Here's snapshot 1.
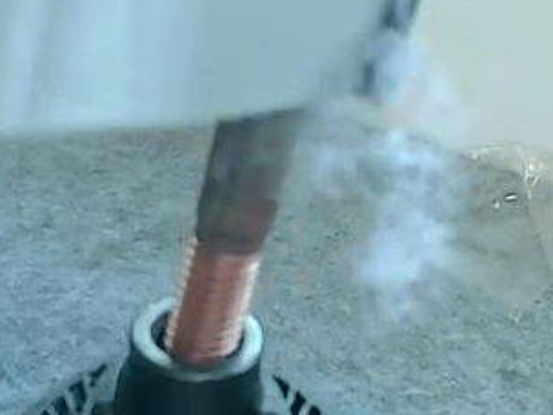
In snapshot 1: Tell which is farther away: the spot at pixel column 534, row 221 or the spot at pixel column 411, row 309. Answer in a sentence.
The spot at pixel column 534, row 221 is more distant.
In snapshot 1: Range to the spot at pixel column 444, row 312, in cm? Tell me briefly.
Somewhere near 36.6 centimeters.
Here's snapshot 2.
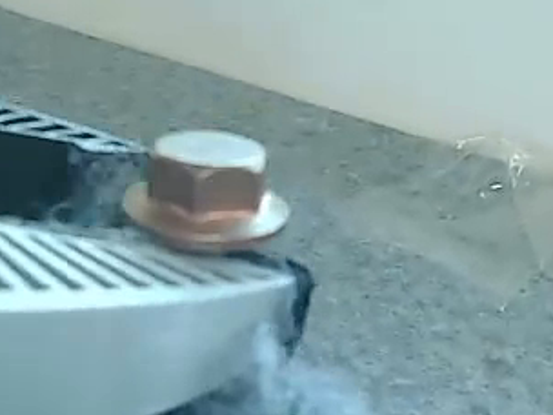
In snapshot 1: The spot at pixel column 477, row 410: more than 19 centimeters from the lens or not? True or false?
True.
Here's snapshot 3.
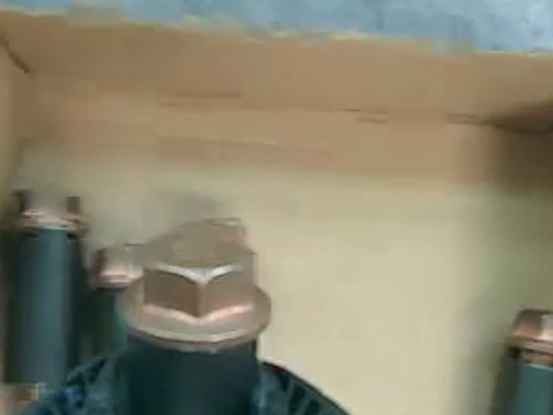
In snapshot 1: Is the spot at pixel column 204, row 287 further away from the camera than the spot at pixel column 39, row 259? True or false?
False.
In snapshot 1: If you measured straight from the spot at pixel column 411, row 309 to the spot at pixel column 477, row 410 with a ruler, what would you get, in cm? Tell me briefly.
approx 6.3 centimeters
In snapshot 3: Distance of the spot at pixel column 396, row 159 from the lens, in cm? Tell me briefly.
Approximately 21.3 centimeters.
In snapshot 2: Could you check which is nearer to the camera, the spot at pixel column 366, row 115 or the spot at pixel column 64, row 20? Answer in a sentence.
The closer one is the spot at pixel column 366, row 115.
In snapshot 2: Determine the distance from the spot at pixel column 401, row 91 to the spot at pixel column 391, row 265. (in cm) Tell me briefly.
~15.5 centimeters
